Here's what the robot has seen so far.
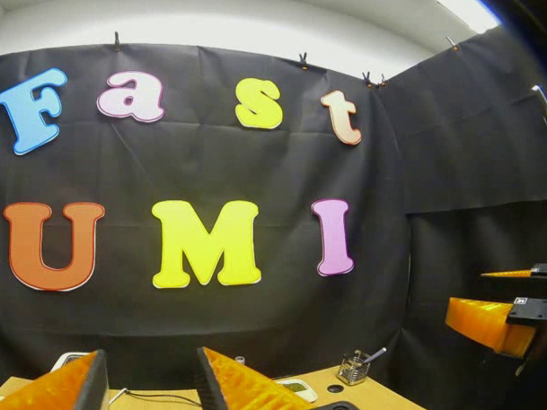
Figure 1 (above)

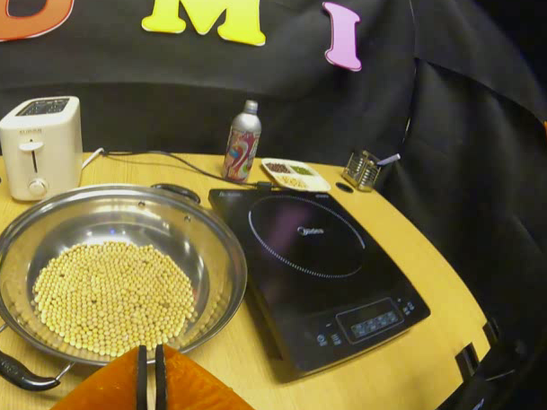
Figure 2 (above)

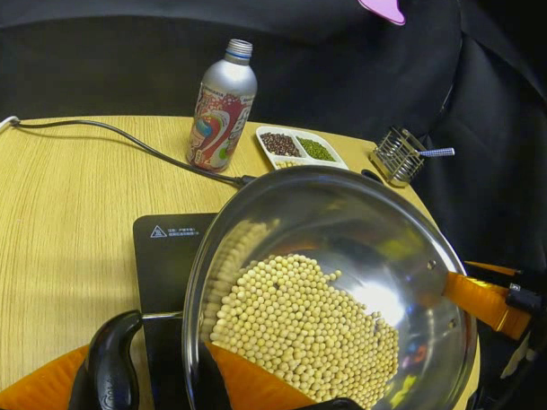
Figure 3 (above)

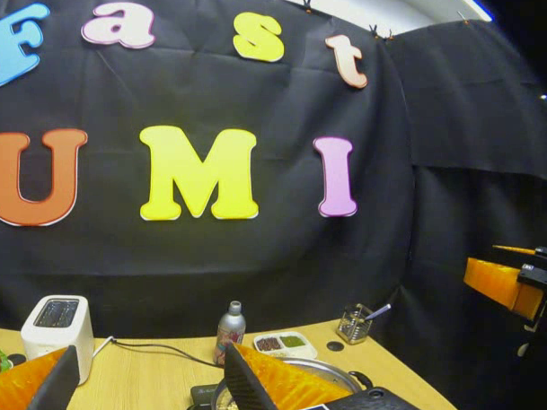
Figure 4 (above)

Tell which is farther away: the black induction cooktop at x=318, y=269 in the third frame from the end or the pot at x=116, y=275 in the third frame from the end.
It would be the black induction cooktop.
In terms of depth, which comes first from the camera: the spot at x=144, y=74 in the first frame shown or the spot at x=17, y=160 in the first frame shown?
The spot at x=17, y=160 in the first frame shown sits closer.
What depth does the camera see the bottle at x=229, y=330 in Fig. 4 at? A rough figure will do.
Close to 56 cm.
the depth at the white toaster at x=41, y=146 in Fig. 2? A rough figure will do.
Depth: 30 cm.
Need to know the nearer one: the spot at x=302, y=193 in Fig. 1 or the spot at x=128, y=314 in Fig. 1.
The spot at x=128, y=314 in Fig. 1 is closer.
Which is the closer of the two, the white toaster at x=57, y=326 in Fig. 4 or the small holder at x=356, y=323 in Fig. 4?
That would be the white toaster.
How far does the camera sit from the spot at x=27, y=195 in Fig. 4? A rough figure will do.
The spot at x=27, y=195 in Fig. 4 sits about 52 cm away.
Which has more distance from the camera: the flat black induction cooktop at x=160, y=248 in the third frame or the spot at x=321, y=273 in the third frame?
I think the spot at x=321, y=273 in the third frame.
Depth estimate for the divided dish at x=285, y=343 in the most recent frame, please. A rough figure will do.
Estimated at 65 cm.
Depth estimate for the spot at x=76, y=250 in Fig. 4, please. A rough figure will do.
Approximately 60 cm.
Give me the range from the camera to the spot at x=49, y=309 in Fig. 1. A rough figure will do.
Estimated at 56 cm.
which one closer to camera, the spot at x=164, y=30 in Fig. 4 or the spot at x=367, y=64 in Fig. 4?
The spot at x=164, y=30 in Fig. 4, I think.
